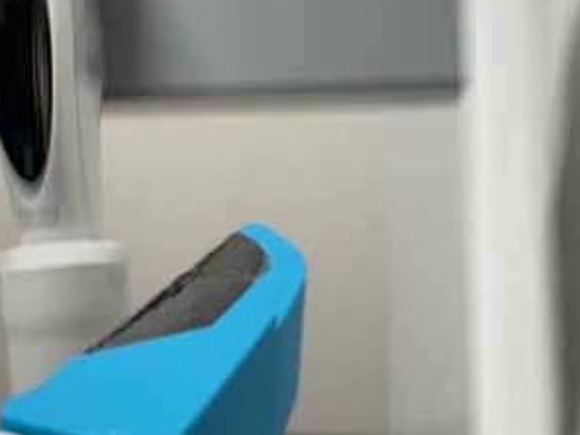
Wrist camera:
Query: How far is pixel 167,179 from me, looking through this camera?
[a] 95.0 inches
[b] 59.7 inches
[c] 23.6 inches
[d] 37.5 inches
Result: d
Query: So which is further, pixel 285,210 or pixel 232,36?
[a] pixel 232,36
[b] pixel 285,210
Result: b
Query: Report the depth value at pixel 343,61.
[a] 7.1 inches
[b] 10.0 inches
[c] 14.0 inches
[d] 5.0 inches
Result: b
Query: 22 inches: is pixel 416,0 farther than that from the camera?
[a] Yes
[b] No
Result: b
Query: How far off is pixel 514,271 from whoever took this picture?
[a] 9.1 inches
[b] 2.0 inches
[c] 0.9 inches
[d] 4.3 inches
Result: a
Query: the depth at pixel 479,8?
[a] 16.2 inches
[b] 9.5 inches
[c] 3.2 inches
[d] 5.5 inches
Result: b
